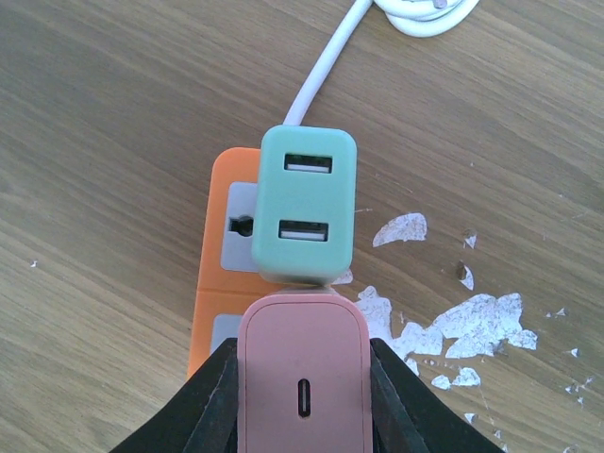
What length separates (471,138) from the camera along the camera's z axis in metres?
0.179

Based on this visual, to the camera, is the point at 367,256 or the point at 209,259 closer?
the point at 209,259

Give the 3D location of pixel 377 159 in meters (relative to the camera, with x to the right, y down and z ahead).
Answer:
(0.036, -0.034, 0.177)

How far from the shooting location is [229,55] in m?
0.184

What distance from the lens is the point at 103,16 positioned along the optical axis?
0.186 meters

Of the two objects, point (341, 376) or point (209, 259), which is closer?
point (341, 376)

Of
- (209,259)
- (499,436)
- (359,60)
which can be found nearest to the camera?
(209,259)

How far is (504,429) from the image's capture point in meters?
0.158

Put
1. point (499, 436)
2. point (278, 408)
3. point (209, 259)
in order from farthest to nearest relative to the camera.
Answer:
point (499, 436) > point (209, 259) > point (278, 408)

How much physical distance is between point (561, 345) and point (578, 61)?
142mm

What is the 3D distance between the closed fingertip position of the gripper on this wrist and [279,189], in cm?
4.5

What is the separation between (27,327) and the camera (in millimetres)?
161

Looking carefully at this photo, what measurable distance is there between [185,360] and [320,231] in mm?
101

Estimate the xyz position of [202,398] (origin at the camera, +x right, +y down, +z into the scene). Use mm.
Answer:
(-17, 29, 64)

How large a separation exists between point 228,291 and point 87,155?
0.337 ft

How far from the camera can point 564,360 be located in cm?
16.3

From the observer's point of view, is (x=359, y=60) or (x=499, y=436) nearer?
(x=499, y=436)

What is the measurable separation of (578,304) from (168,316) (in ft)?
0.609

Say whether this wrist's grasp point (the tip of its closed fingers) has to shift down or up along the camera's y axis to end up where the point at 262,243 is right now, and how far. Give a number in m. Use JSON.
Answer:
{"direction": "up", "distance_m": 0.031}

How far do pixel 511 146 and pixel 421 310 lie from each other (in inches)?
3.62

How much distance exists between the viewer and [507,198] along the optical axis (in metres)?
0.175

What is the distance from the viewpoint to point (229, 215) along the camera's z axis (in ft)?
0.449

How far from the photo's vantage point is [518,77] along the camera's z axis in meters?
0.185

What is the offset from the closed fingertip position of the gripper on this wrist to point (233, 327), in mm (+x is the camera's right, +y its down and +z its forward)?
(-25, 0, 36)

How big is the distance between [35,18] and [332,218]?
0.647ft

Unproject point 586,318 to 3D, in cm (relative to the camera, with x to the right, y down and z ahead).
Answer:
(13.0, 4.0, 16.7)

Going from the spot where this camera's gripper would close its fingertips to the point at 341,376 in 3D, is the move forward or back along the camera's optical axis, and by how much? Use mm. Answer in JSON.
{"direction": "back", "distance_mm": 18}
